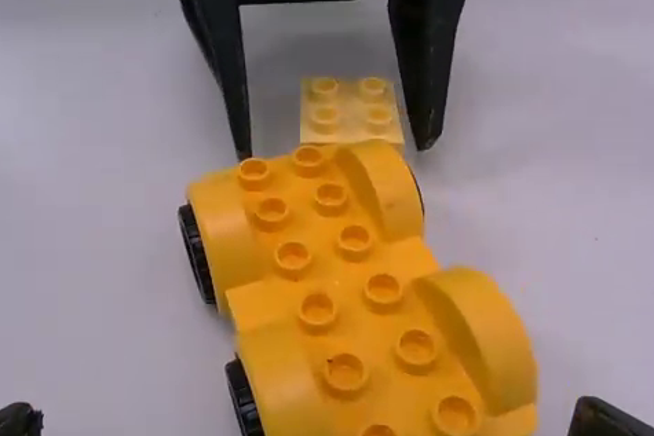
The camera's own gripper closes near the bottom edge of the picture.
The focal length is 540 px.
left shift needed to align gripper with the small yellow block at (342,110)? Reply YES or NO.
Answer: NO
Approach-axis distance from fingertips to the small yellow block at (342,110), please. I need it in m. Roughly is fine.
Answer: About 0.10 m along the axis.
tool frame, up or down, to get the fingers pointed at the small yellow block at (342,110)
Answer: It's up in the gripper's frame.
